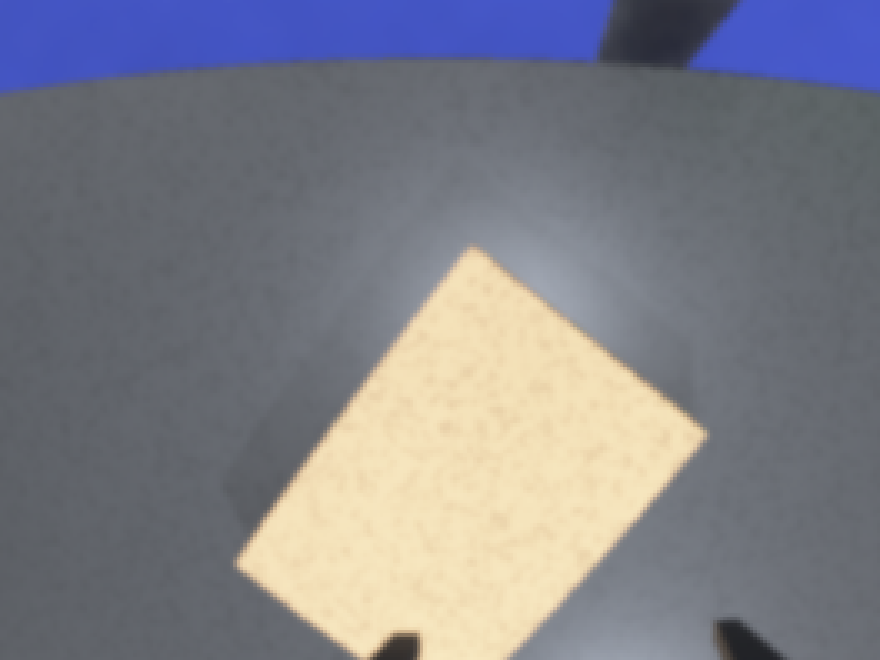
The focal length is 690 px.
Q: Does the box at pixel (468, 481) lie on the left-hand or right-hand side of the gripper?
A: Left.
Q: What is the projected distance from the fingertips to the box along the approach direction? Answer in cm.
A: 22.8 cm.
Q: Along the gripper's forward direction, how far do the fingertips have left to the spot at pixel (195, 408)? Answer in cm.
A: 25.3 cm.
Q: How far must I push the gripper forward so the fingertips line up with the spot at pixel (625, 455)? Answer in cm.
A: 23.0 cm.
